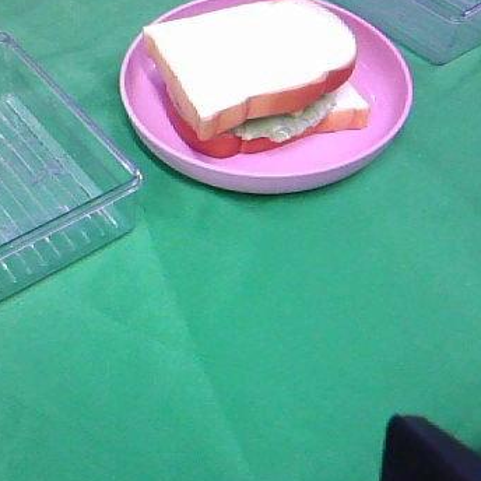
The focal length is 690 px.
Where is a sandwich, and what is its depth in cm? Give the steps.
Pixel: (256, 73)
Edges: (165, 96), (355, 55)
Apparent size = sqrt((355 - 165)^2 + (96 - 55)^2) = 194 px
True size: about 13.4 cm
Distance from the camera = focal length * true size / apparent size = 690 * 13.4 / 194 = 47.7 cm
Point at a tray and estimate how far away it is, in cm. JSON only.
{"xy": [4, 178], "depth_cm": 49.2}
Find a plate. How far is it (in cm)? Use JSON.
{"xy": [312, 162], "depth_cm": 48.8}
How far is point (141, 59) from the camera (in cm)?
53.2
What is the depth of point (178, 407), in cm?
38.5
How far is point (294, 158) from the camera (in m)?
0.491
